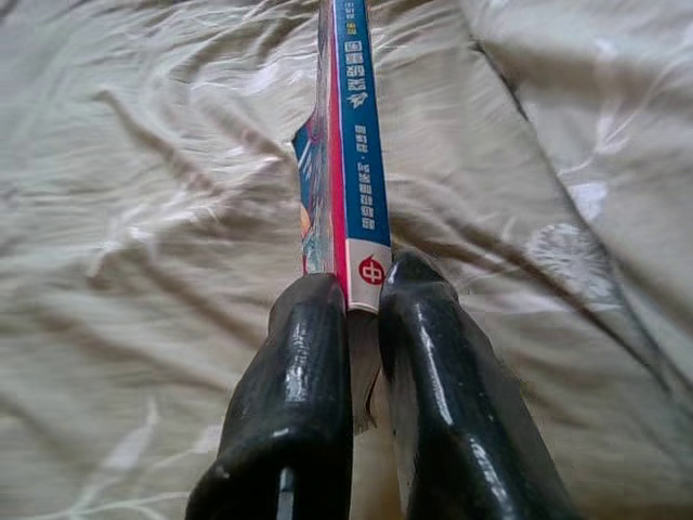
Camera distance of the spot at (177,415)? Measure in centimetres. 27.8 centimetres from the camera.
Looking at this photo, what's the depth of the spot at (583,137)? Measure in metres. It's about 0.292 metres away.
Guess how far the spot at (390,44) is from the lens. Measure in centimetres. The depth is 48.2 centimetres.
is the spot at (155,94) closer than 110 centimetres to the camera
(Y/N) Y.
